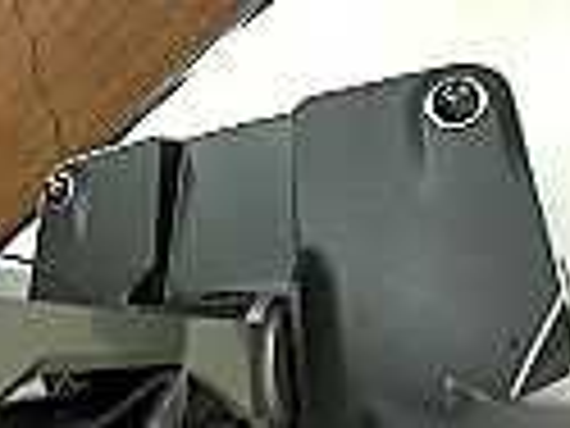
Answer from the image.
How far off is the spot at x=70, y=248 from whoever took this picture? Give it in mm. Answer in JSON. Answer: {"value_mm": 577}
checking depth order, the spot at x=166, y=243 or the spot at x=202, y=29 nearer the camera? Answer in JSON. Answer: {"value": "spot at x=166, y=243"}
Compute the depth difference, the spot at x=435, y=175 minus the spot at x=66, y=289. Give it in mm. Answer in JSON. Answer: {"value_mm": -138}
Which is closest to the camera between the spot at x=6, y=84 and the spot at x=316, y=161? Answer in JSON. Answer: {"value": "spot at x=316, y=161"}
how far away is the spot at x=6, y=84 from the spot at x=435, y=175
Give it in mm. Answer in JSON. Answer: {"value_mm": 1129}
